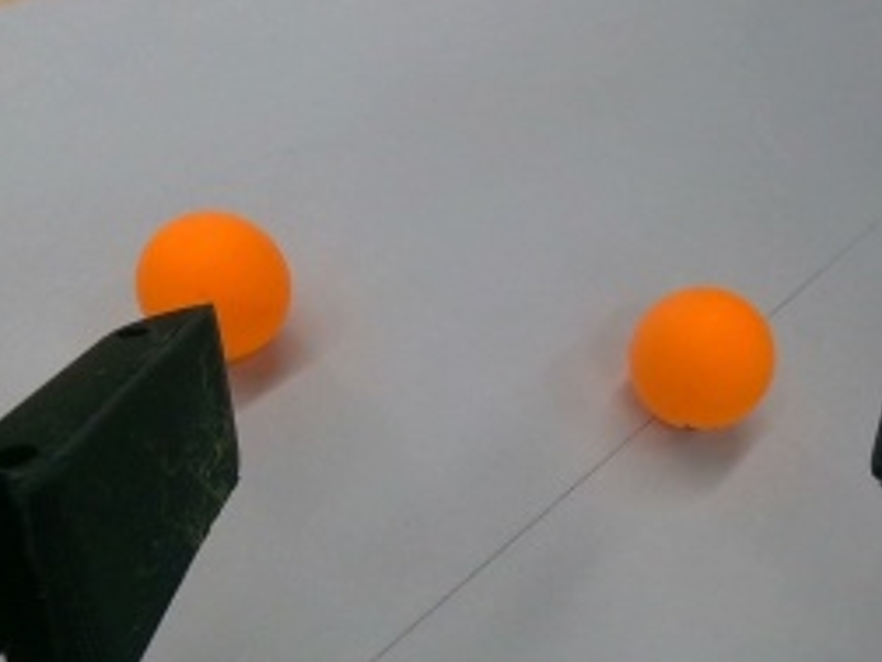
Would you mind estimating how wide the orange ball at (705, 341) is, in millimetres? 38 millimetres, roughly.
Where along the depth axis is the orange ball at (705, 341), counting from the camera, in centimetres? Somewhere near 19.8 centimetres.
